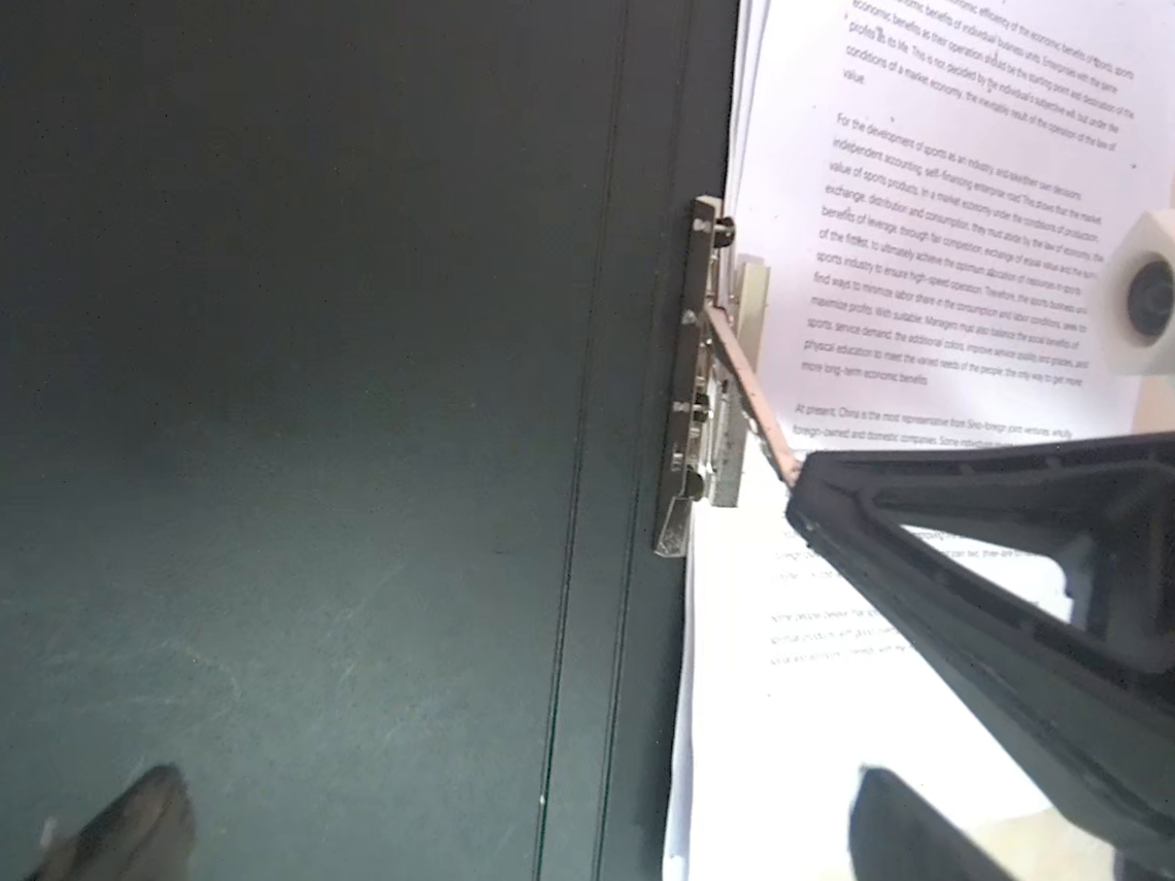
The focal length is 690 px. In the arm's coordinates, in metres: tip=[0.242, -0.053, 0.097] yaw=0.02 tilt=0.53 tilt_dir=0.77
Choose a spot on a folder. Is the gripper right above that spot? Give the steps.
Folder: at (87, 277)
Going straight down, the gripper lands at: (368, 589)
Error right in the picture ≈ -0.057 m
Error up in the picture ≈ 0.071 m
Picture right, in the arm's axes = (cos(yaw), sin(yaw)) = (cos(0.02), sin(0.02)) = (1.000, 0.020)
Picture up, in the arm's axes = (-sin(yaw), cos(yaw)) = (-0.020, 1.000)
Move = error right · picture right + error up · picture up = -0.057 · (1.000, 0.020) + 0.071 · (-0.020, 1.000) = (-0.058, 0.070) m
New position = tip + move = (0.242, -0.053) + (-0.058, 0.070) = (0.184, 0.017) m
Distance to move = √((-0.058)² + 0.070²) = 0.091 m
Lined up (within 0.02 m)? 0.091 ≥ 0.02, so no
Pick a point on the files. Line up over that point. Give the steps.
Files: at (963, 148)
Going straight down, the gripper lands at: (368, 589)
Error right in the picture ≈ 0.201 m
Error up in the picture ≈ 0.116 m
Picture right, in the arm's axes = (cos(yaw), sin(yaw)) = (cos(0.02), sin(0.02)) = (1.000, 0.020)
Picture up, in the arm's axes = (-sin(yaw), cos(yaw)) = (-0.020, 1.000)
Move = error right · picture right + error up · picture up = 0.201 · (1.000, 0.020) + 0.116 · (-0.020, 1.000) = (0.199, 0.120) m
New position = tip + move = (0.242, -0.053) + (0.199, 0.120) = (0.441, 0.067) m
Distance to move = √(0.199² + 0.120²) = 0.232 m
Lined up before moving (within 0.02 m)? 0.232 ≥ 0.02, so no
